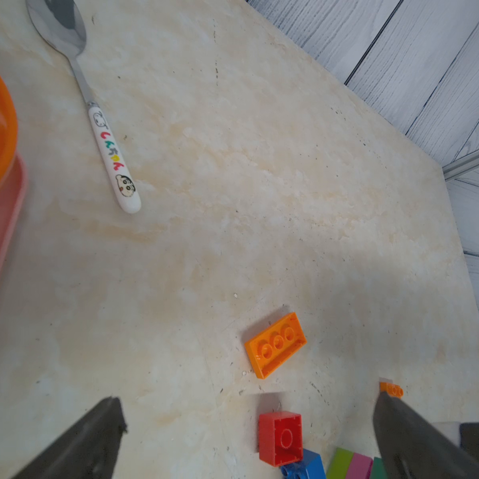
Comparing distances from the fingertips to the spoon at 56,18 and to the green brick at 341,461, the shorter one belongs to the green brick.
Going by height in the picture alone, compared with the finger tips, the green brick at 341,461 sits lower.
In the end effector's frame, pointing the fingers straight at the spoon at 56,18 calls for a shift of 0.142 m to the left and 0.145 m up.
